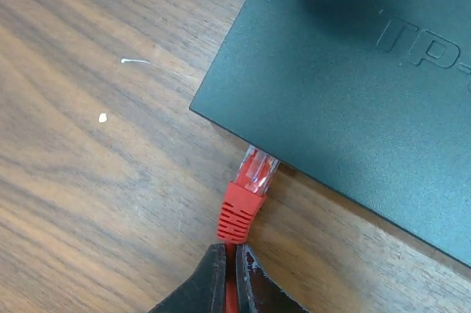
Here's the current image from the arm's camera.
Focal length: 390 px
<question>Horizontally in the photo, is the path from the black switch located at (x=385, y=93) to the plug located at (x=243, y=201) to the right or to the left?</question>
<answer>left</answer>
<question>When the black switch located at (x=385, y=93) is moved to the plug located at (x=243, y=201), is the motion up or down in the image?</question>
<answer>down</answer>
